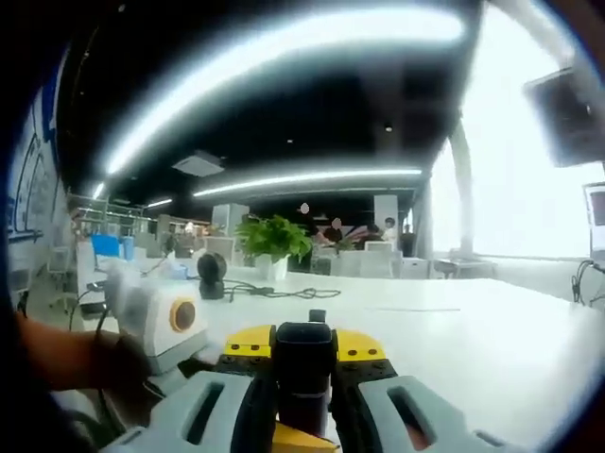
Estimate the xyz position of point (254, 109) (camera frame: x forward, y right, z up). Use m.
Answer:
(2.248, -0.775, 1.665)

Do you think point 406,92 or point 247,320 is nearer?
point 247,320

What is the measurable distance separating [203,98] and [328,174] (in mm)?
2878

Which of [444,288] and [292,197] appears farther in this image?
[292,197]

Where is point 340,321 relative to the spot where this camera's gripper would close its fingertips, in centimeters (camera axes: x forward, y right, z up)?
(31.5, 5.7, -15.7)

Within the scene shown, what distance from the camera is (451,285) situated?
83.2cm

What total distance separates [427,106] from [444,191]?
5.131 ft

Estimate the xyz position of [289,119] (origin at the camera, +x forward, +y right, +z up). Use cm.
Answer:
(252.6, -32.2, 161.7)

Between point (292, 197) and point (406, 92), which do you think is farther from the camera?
point (292, 197)

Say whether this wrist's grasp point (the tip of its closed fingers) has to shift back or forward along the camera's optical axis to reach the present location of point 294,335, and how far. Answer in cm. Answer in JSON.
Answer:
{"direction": "back", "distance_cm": 3.6}

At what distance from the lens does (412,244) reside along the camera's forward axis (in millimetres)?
4568

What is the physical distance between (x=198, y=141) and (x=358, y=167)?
313.9cm

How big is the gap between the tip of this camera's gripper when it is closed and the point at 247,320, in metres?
0.349

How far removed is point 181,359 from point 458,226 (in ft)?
10.131

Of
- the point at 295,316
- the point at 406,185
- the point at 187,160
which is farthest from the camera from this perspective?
the point at 406,185

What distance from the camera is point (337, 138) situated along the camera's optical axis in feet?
9.818

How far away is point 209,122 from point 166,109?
0.728 m

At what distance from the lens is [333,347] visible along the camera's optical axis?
0.282ft

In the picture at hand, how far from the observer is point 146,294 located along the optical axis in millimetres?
92

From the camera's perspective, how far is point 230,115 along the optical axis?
2.298 metres

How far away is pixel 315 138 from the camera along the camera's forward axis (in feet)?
9.878

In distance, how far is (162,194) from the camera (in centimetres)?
427.3

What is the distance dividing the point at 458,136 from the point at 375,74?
1421 millimetres

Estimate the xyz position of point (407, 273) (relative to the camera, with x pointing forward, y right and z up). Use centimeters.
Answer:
(267.2, 140.4, -60.1)

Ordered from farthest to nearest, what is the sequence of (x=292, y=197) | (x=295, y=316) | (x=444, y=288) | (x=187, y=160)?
(x=292, y=197)
(x=187, y=160)
(x=444, y=288)
(x=295, y=316)

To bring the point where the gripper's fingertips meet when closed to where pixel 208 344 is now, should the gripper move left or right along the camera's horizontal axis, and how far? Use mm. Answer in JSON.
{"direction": "left", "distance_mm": 109}

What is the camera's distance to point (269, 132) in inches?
111.14
